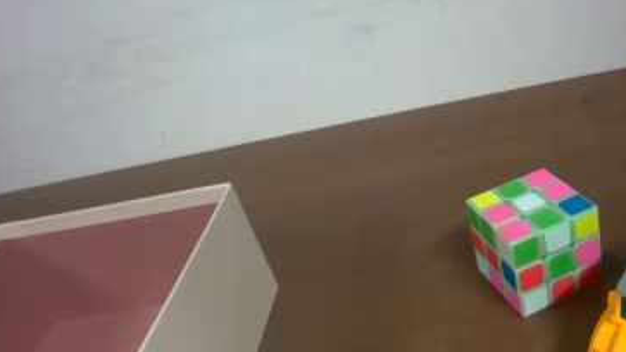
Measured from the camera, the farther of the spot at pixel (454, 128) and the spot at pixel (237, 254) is the spot at pixel (454, 128).
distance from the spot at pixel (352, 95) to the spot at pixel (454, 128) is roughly 12.7 cm
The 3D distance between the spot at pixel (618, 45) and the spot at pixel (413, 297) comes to 37.5 cm.
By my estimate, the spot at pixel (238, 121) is 66.2 cm from the camera.
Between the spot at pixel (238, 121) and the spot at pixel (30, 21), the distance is 23.9 cm.
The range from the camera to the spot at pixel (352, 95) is 62.1 cm.
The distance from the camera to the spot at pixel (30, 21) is 64.4 cm.
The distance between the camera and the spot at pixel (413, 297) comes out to 35.8 cm.
